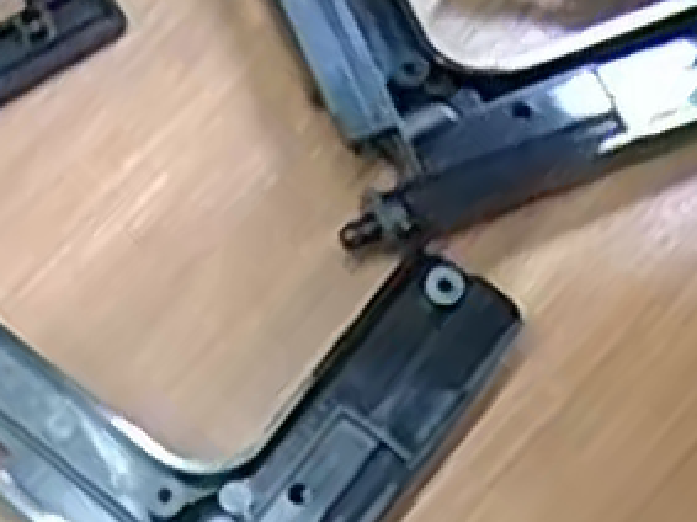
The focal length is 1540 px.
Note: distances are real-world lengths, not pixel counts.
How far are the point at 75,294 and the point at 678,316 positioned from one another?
9.6cm

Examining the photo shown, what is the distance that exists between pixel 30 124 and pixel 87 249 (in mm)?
24

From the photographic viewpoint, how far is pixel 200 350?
0.245 meters

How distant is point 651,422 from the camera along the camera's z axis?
246 millimetres

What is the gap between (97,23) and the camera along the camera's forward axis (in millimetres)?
260

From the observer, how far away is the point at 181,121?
258mm

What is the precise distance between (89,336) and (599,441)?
3.22 inches

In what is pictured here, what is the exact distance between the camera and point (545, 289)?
25.1 cm

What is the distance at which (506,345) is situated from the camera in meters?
0.247

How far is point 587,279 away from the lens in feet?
0.825

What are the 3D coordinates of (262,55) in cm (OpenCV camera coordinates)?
(-1.5, -3.5, 26.2)

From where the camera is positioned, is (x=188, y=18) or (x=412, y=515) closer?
(x=412, y=515)

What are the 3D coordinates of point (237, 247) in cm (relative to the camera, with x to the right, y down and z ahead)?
(-1.8, -0.2, 25.2)

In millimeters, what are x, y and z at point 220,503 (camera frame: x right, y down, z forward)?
(-19, 37, 230)

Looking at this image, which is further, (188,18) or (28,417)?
(188,18)

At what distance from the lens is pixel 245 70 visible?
261 mm

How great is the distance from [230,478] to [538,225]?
6.6 cm

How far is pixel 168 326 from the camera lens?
0.246m

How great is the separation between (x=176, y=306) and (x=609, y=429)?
0.233ft
